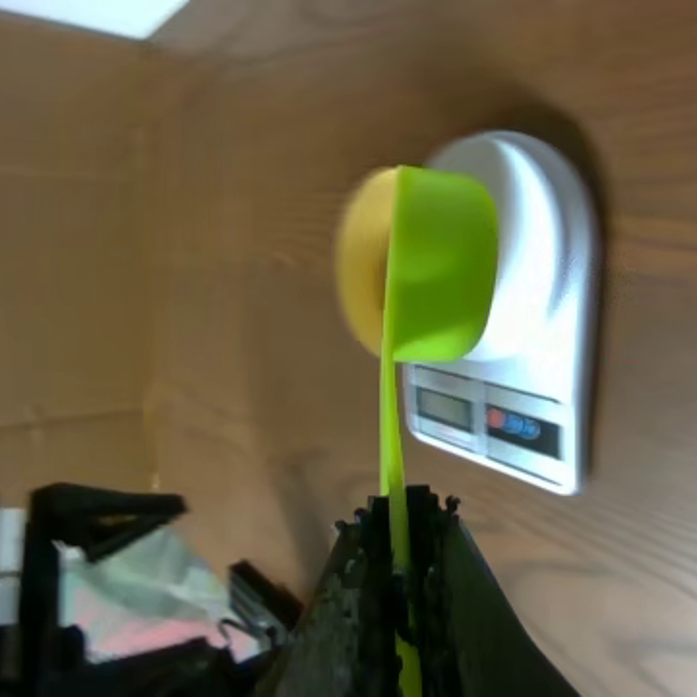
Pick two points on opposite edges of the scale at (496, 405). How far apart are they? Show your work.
Physical size: about 21.8 cm
Edge pixels: (493, 468), (511, 133)
Size in pixels = sqrt((511 - 493)^2 + (468 - 133)^2) = 335 px
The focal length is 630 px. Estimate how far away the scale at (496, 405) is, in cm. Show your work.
Distance = focal length * physical size / size in pixels = 630 * 21.8 / 335 = 41.0 cm
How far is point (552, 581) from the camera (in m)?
0.418
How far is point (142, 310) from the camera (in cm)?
105.3
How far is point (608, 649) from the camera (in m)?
0.386
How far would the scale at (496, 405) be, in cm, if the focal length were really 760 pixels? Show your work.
Distance = focal length * physical size / size in pixels = 760 * 21.8 / 335 = 49.5 cm
